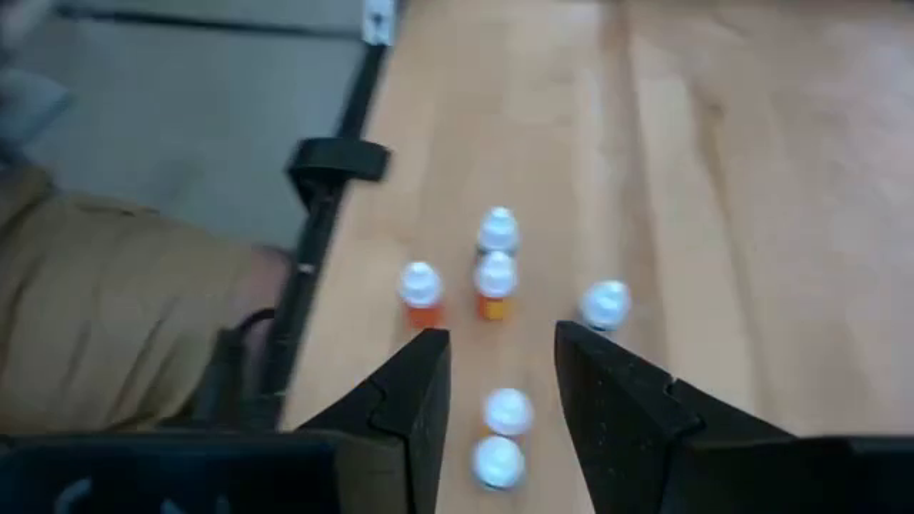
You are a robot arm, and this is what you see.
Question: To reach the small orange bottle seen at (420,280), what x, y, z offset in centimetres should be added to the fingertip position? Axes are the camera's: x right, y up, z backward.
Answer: (-2.8, 0.9, -9.4)

